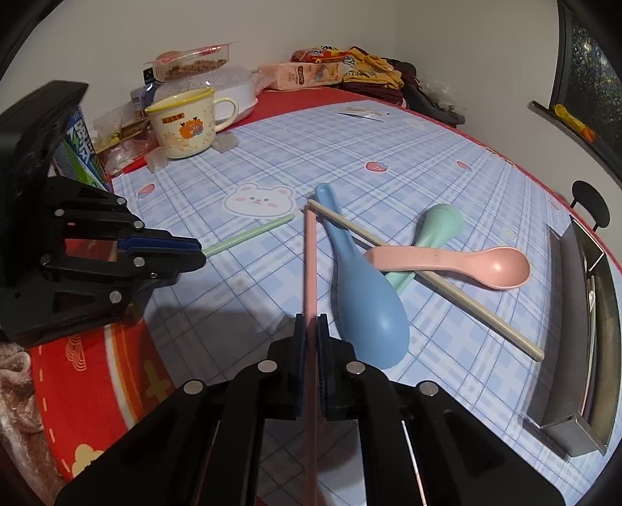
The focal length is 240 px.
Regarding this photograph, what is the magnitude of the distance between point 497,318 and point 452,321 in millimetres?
37

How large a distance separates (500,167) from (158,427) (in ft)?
1.69

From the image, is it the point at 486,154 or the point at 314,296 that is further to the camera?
the point at 486,154

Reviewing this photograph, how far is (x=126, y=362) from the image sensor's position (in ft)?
0.36

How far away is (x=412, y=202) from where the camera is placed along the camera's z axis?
8.38 inches

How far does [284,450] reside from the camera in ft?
0.29

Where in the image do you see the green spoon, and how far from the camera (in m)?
(439, 230), 0.168 m

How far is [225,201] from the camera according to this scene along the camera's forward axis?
20.9 cm

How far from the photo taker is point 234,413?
5.5cm

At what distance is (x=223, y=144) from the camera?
0.908 ft

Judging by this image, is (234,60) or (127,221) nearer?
(127,221)

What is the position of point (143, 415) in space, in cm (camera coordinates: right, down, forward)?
(-9.5, 8.9, 8.9)

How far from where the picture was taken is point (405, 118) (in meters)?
0.42

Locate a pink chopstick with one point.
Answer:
[310,265]

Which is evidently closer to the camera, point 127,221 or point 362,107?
point 127,221

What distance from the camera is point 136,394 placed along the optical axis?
0.10 meters

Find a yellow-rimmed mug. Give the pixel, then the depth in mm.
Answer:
(187, 123), 233 mm

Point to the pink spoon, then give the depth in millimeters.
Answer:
[467, 265], 142 millimeters

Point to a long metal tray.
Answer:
(560,393)

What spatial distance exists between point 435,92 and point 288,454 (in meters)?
1.14

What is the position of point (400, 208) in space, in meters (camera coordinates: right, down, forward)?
(0.083, -0.047, 0.206)

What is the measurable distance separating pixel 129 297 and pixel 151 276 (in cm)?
2.2

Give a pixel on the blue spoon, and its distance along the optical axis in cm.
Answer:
(366, 300), 12.4 cm
